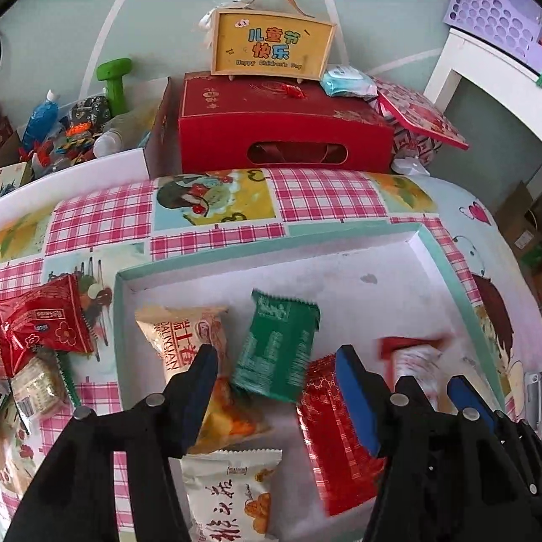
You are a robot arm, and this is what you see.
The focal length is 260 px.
Input: Which direction word would guide someone correctly about where the white packet at column 225, row 484 is relative to the red packet at column 347, row 474, right or left?
A) right
B) left
Output: B)
Input: From the camera's view, which way should the white packet at column 225, row 484 be slid if it is meant to get closer to the red packet at column 347, row 474 sideways: left or right?
A) right
B) left
Output: A)
Input: Sorting by position in the frame with the highest in the image listed first, which of the green packet at column 272, row 364 or the white packet at column 225, row 484 comes first?
A) the green packet
B) the white packet
Output: A)
